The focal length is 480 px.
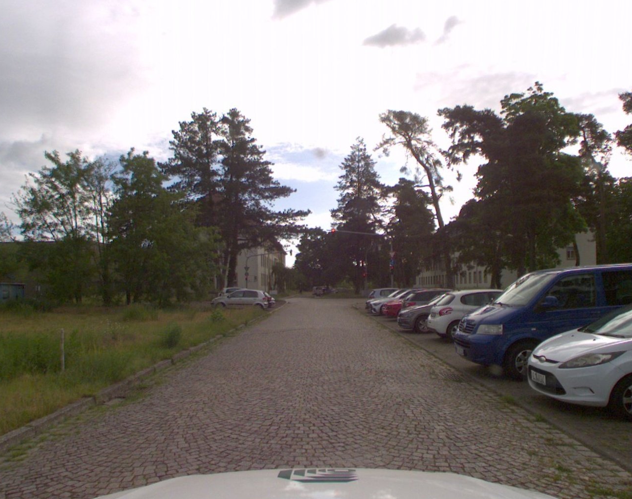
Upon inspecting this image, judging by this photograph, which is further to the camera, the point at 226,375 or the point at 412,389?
the point at 226,375

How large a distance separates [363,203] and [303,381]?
6500cm

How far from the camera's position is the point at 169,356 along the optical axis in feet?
34.3

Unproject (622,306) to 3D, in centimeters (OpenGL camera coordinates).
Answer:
(455, -86, -712)

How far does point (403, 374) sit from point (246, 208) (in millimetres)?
44328

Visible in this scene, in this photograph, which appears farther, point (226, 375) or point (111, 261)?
point (111, 261)

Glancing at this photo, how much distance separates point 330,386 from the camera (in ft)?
23.9

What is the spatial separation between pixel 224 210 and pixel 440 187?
2312cm

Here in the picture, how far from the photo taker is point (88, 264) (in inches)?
1158

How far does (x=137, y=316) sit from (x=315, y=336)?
456 inches

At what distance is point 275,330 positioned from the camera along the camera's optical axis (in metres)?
17.2

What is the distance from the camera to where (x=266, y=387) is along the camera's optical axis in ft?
24.1

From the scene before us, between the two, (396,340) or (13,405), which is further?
(396,340)

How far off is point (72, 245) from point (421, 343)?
73.5ft

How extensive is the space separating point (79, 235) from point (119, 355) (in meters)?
21.6

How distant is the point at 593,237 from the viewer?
80.4 metres

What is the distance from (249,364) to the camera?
9418 millimetres

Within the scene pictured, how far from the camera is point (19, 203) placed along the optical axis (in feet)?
96.8

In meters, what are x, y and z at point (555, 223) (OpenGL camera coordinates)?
(21.54, 2.23, -43.64)

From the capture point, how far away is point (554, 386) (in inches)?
243

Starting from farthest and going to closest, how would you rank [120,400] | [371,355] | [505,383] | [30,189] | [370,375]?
[30,189] > [371,355] > [370,375] > [505,383] > [120,400]

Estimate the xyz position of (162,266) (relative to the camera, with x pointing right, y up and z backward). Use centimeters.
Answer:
(-904, -103, -2797)

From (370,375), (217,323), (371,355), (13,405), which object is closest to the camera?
(13,405)
